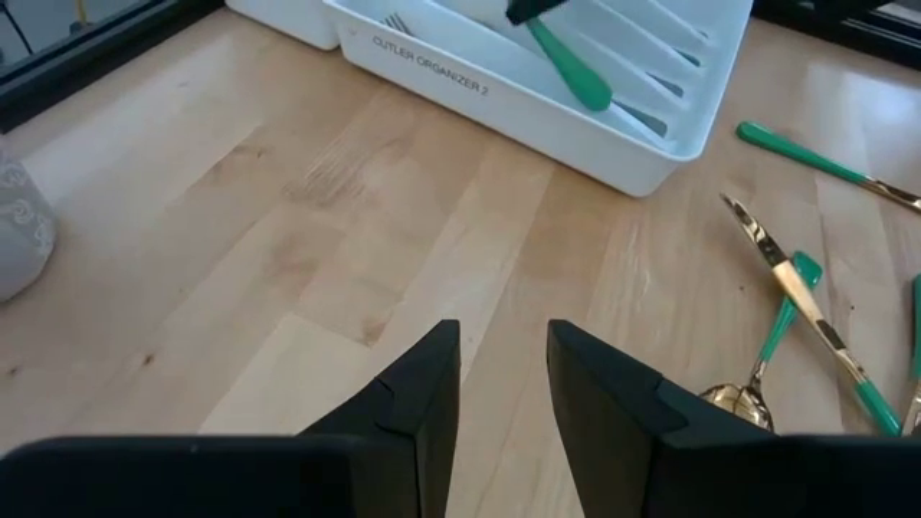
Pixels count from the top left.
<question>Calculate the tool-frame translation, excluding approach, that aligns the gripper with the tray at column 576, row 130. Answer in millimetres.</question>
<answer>It's 60mm to the right and 34mm up in the gripper's frame.</answer>
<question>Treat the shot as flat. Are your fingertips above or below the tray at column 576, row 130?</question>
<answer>The fingertips appear below the tray at column 576, row 130 in the shot.</answer>
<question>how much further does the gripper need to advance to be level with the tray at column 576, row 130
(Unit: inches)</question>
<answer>8.4in forward.</answer>
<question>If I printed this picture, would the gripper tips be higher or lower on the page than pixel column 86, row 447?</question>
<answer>In the picture, the gripper tips appear higher than pixel column 86, row 447.</answer>
